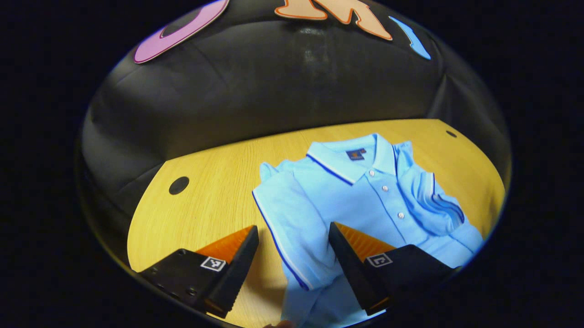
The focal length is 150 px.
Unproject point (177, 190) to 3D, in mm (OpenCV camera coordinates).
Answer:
(-222, 50, 217)

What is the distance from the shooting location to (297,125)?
31.9 centimetres

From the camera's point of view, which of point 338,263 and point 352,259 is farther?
point 338,263

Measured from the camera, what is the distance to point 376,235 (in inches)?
4.97

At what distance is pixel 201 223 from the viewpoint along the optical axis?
0.521ft

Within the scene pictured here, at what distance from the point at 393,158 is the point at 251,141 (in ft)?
0.978

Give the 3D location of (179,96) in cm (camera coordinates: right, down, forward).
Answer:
(-23.0, -16.7, 19.7)

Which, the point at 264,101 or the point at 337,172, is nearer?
the point at 337,172

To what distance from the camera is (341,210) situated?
6.48 inches

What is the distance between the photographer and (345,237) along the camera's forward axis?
0.107 m

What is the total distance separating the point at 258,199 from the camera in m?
0.177

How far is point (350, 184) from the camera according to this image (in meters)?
0.195

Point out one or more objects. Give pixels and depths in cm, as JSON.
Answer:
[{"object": "light blue polo shirt", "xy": [365, 200], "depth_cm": 16.9}, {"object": "wooden table", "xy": [210, 196], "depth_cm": 20.0}]

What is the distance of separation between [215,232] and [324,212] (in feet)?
0.458

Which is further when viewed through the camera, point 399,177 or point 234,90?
point 234,90

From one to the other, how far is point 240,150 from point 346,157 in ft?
0.698

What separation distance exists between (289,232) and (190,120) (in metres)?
0.311

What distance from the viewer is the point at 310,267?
0.105 m
